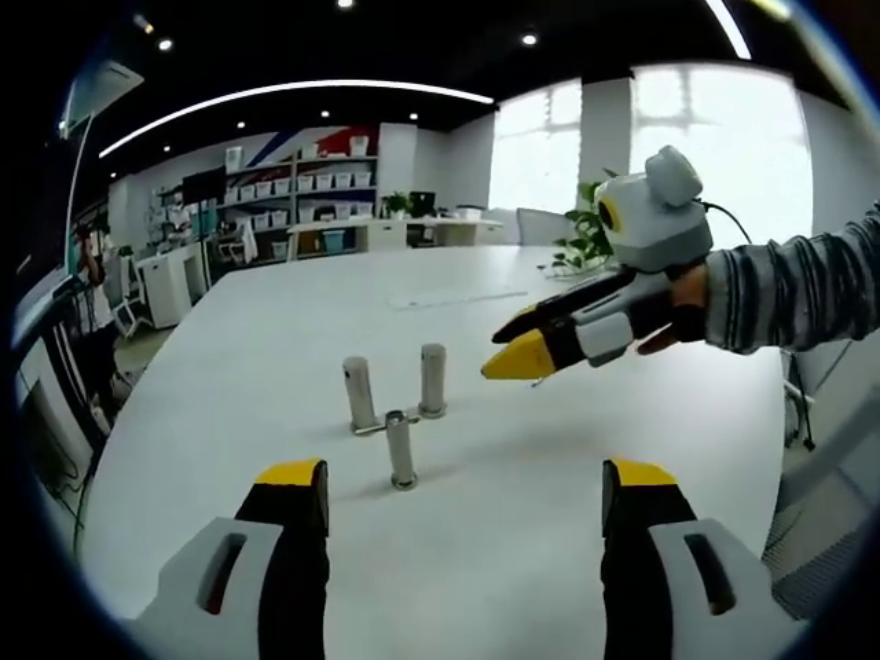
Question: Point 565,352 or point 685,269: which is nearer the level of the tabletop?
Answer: It's point 565,352.

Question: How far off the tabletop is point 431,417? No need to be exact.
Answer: Its height is 0.00 m.

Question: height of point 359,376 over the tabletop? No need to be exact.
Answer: It's 0.06 m up.

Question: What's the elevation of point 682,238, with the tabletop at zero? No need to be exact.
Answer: Its height is 0.18 m.

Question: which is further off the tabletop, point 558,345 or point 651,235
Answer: It's point 651,235.

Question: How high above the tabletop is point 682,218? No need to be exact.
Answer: Its height is 0.19 m.

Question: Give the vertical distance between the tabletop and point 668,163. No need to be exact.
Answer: It's 0.22 m up.

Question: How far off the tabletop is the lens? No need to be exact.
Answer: It's 0.18 m up.

